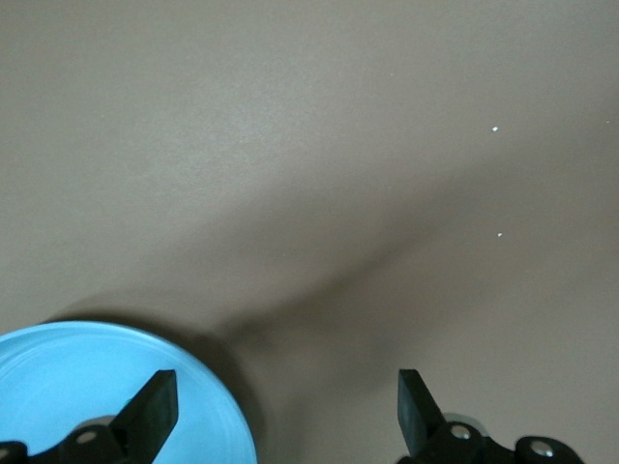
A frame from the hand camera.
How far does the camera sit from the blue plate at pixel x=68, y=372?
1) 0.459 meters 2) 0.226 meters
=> 2
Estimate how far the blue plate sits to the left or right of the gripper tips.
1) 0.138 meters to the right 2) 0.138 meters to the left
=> 2
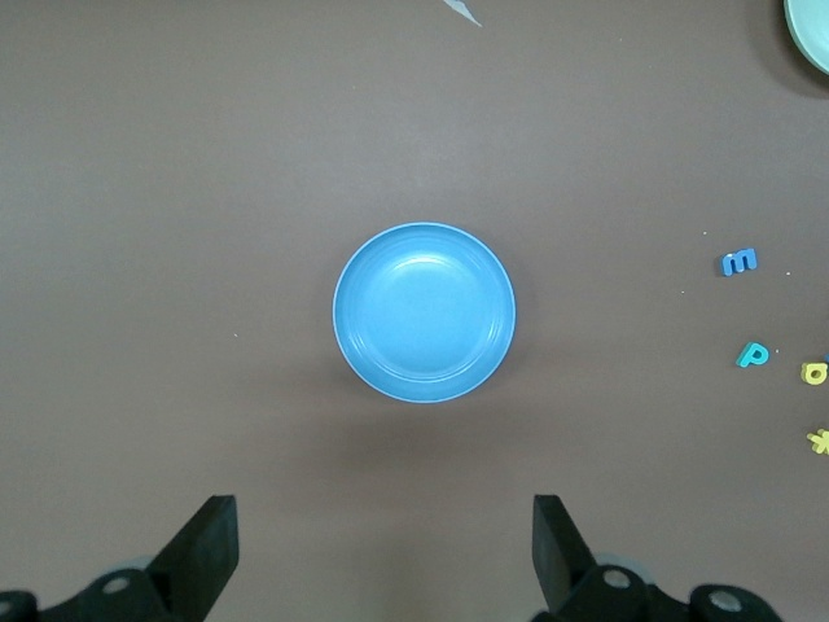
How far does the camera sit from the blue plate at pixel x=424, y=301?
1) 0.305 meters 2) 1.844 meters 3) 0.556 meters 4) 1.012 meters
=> 3
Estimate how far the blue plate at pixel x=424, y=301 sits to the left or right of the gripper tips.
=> 0.016 meters to the right
